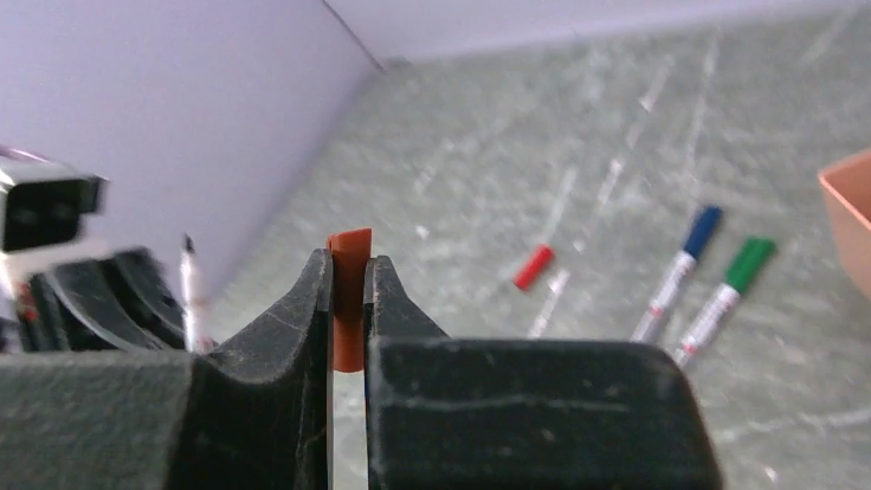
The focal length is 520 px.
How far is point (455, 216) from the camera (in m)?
0.545
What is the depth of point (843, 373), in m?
0.275
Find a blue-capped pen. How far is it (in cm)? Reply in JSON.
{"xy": [705, 224], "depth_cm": 36.0}
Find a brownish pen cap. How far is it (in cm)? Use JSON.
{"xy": [349, 244], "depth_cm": 14.0}
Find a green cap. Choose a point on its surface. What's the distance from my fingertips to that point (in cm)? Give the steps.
Where the fingertips would meet: pixel (358, 268), depth: about 14.9 cm
Green cap: pixel (757, 250), depth: about 32.7 cm
Forward = object depth - fingertip depth = 32.7 - 14.9 = 17.8 cm
Right of the fingertips: about 25.0 cm
Down from the fingertips: about 1.1 cm
Straight-line distance = sqrt(forward^2 + right^2 + down^2) = sqrt(17.8^2 + 25.0^2 + 1.1^2) = 30.7 cm
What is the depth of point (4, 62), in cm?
60.0
